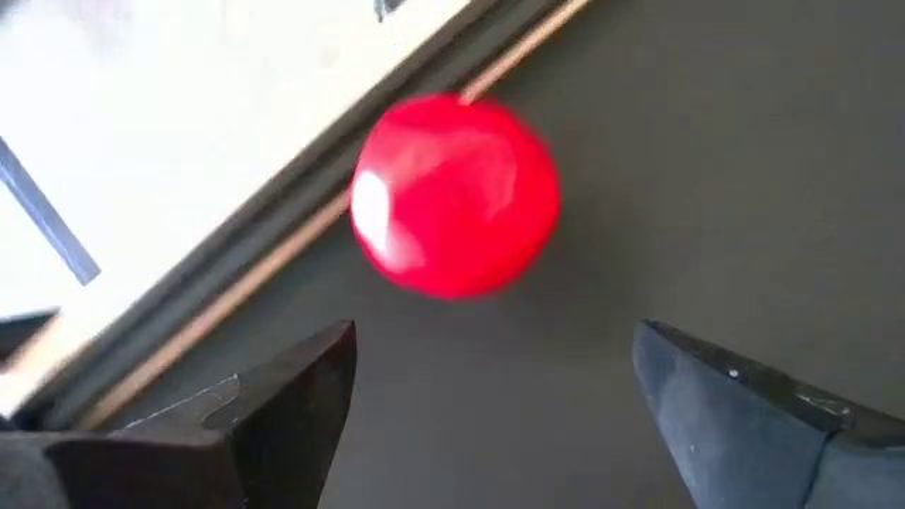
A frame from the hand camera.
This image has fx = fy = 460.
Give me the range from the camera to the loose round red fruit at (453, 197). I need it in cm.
Approximately 13.0cm.
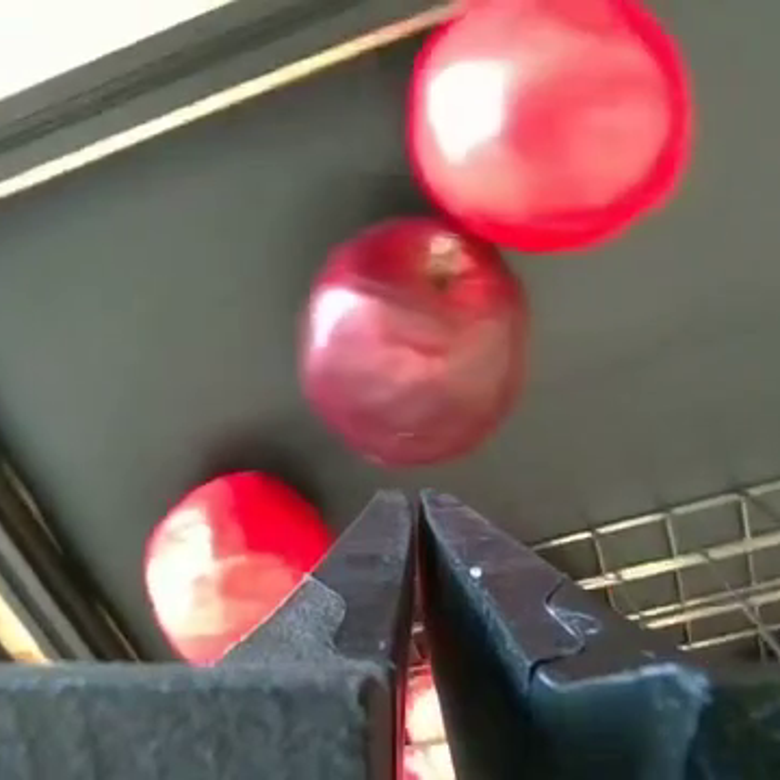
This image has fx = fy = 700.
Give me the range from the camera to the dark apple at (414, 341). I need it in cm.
Approximately 17.8cm.
